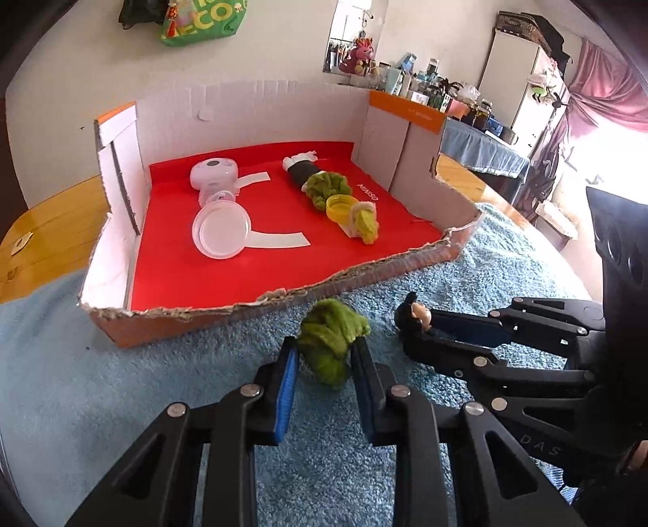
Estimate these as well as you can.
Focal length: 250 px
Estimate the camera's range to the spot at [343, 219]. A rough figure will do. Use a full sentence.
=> The spot at [343, 219] appears at a camera distance of 21cm.
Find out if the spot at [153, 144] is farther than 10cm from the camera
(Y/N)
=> Y
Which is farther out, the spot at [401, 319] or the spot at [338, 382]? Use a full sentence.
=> Of the spot at [401, 319] and the spot at [338, 382], the one farther from the camera is the spot at [401, 319].
